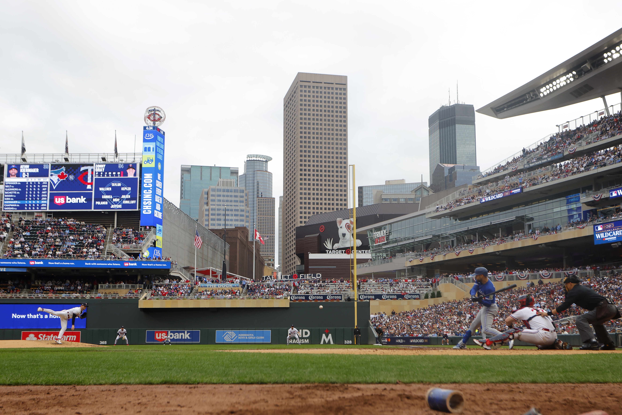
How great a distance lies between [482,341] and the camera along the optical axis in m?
13.6

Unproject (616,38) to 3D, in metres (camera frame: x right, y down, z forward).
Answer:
(26.62, -14.73, 42.03)

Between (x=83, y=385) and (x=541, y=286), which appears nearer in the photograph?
(x=83, y=385)

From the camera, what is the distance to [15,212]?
50375 millimetres

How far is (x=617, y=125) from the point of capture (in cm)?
4312

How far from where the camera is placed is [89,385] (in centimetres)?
790

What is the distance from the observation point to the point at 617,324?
957 inches

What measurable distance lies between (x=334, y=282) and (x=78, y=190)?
28.2m

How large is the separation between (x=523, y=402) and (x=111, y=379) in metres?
6.54

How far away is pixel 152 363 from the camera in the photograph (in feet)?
35.8

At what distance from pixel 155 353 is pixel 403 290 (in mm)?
31268

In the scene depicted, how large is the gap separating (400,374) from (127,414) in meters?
4.37

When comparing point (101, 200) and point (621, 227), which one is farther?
point (101, 200)

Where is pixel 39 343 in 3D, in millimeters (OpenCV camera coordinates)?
(-12476, 6268, 22156)

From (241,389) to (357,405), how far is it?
2078 mm

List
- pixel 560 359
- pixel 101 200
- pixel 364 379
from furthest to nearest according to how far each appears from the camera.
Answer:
pixel 101 200 > pixel 560 359 > pixel 364 379

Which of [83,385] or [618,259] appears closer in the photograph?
[83,385]

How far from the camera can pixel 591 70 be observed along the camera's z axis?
4650 centimetres

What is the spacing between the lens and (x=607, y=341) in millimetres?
12586

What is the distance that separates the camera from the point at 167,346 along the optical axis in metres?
32.3

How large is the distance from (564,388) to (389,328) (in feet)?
98.2

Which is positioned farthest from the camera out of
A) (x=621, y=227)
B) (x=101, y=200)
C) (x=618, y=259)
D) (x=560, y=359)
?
(x=101, y=200)

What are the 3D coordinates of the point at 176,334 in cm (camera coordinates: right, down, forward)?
(-1088, 1030, 3900)
